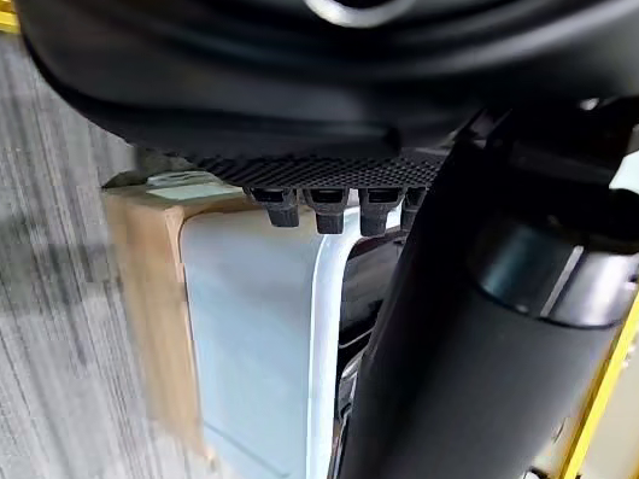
<question>How far is the surface at (77,278) from where the picture was taken? A rough figure will do. Don't use digits.</question>
<answer>Sixty-two centimetres</answer>
<question>What's the depth of the surface at (561,410) in this frame? A rough figure will do. Don't use digits.</question>
<answer>Seven centimetres</answer>
<question>What's the camera's distance to the surface at (165,459)? A rough figure will do. Don't use digits.</question>
<answer>Eighty-five centimetres</answer>
<question>i need the depth for the surface at (465,339)
A rough figure will do. Don't use digits.</question>
<answer>Six centimetres</answer>
<question>How far is the surface at (165,459) to the surface at (166,257)? A rough figure will do. Don't use digits.</question>
<answer>Fifty-three centimetres</answer>
<question>Where along the depth axis is the surface at (93,128), counting from the camera? A rough figure will do. Don't use digits.</question>
<answer>Fifty-eight centimetres</answer>
<question>how far away is the surface at (166,257) from the camera in this shot
A rough figure will do. Don't use digits.</question>
<answer>Sixty-two centimetres</answer>
